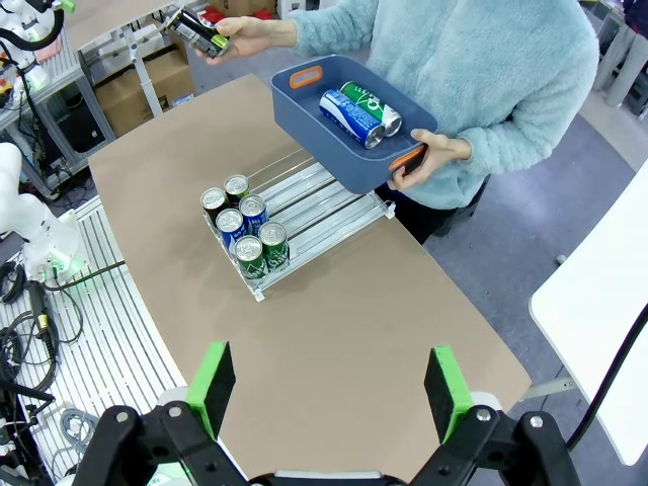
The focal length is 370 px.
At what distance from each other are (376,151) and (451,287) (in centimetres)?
35.0

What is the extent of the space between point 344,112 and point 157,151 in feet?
1.924

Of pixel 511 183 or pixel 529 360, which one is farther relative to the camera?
pixel 511 183

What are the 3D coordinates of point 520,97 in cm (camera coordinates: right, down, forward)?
(36.1, -28.2, 55.4)

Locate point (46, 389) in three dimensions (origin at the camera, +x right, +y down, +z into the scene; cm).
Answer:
(-75.3, 37.2, 73.6)

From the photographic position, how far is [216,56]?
0.614 m

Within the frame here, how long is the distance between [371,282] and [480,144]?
366mm

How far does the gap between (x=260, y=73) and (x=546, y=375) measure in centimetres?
260.9

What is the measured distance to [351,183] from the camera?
2.001ft

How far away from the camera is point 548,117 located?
0.548 meters

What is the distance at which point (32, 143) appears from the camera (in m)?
1.792

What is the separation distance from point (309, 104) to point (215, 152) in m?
0.355

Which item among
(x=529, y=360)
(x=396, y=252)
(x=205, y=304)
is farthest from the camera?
(x=529, y=360)

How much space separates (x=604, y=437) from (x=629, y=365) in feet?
4.087

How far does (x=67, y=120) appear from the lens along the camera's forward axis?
1816mm

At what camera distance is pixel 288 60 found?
242.9 cm

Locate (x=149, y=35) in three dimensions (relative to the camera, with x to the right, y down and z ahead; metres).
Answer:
(-1.143, -1.429, 1.913)

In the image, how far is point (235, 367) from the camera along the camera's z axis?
2.266 feet

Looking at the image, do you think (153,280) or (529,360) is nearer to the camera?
(153,280)

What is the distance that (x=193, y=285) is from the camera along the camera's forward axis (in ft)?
2.502

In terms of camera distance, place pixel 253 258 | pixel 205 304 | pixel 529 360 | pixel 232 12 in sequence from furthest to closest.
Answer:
pixel 232 12 > pixel 529 360 > pixel 205 304 > pixel 253 258

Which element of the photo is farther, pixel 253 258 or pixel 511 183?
pixel 511 183

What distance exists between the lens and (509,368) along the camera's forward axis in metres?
0.704
